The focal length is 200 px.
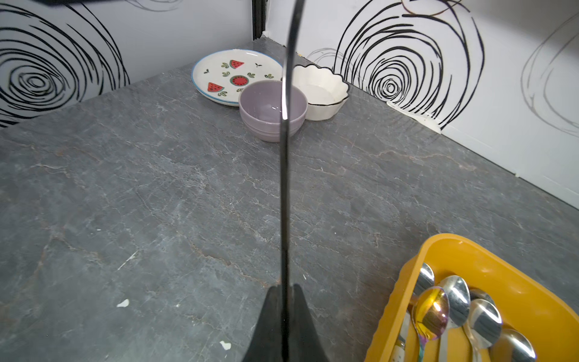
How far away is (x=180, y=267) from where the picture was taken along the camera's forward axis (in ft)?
0.788

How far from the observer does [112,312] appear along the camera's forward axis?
211 mm

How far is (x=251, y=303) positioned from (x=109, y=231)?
19.9 centimetres

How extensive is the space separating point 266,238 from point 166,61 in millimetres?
509

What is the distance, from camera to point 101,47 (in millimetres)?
412

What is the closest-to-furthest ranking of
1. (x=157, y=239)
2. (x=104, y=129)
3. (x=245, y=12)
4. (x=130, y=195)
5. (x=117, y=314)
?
(x=117, y=314) < (x=157, y=239) < (x=130, y=195) < (x=104, y=129) < (x=245, y=12)

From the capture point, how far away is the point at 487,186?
0.362 m

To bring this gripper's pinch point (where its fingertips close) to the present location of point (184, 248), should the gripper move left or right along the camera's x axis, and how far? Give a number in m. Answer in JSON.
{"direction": "left", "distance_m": 0.124}

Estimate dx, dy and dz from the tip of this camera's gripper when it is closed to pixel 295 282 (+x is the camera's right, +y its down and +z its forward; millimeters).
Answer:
(14, 64, 147)

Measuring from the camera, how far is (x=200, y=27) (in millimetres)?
529

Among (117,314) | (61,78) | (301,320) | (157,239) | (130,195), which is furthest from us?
(61,78)

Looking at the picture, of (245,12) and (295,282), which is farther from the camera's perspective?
(245,12)

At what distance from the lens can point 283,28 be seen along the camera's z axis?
1.990 ft

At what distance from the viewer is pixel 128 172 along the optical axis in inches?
12.05

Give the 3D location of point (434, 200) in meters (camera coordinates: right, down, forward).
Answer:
(0.248, 0.031, 0.332)

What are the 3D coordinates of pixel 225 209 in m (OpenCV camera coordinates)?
(-0.082, 0.038, 0.287)

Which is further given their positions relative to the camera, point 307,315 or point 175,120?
point 175,120

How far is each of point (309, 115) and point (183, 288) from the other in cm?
33.3

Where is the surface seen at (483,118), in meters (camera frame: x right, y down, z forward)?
(0.403, -0.116, 0.408)

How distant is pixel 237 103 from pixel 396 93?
0.382 meters

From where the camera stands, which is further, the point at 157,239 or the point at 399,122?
the point at 399,122

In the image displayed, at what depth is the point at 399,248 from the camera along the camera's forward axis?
11.02 inches

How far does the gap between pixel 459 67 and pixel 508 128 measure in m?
0.146

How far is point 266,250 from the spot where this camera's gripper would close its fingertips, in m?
0.170

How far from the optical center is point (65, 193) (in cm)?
27.8

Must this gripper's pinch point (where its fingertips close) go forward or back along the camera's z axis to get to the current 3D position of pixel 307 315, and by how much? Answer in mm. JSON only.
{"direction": "back", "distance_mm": 20}

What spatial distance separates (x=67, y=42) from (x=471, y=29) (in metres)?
0.741
